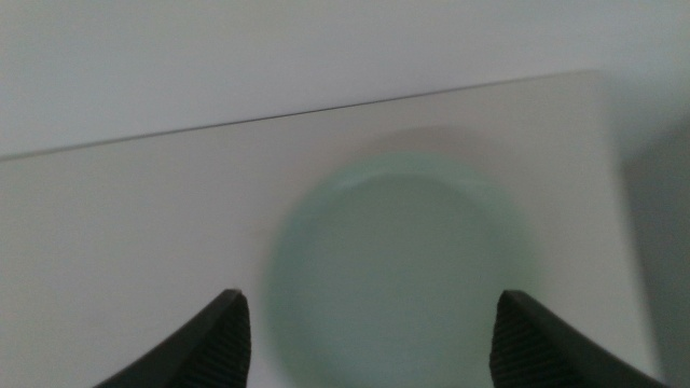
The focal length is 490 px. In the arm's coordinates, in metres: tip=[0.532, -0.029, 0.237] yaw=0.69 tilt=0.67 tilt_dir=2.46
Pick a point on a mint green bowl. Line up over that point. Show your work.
Mint green bowl: pixel (399, 259)
Going straight down, the gripper lands at: (409, 338)
Offset right in the image ≈ -0.006 m
Offset up in the image ≈ 0.056 m
Image right, in the arm's axes = (cos(yaw), sin(yaw)) = (cos(0.69), sin(0.69)) = (0.771, 0.637)
Image up, in the arm's axes = (-sin(yaw), cos(yaw)) = (-0.637, 0.771)
Move = offset right × image right + offset up × image up = -0.006 × (0.771, 0.637) + 0.056 × (-0.637, 0.771) = (-0.040, 0.039) m
Target = tip + move = (0.532, -0.029) + (-0.040, 0.039) = (0.492, 0.010) m
Length of the move = √((-0.040)² + 0.039²) = 0.056 m
Lined up before the move (within 0.02 m)? 0.056 ≥ 0.02, so no
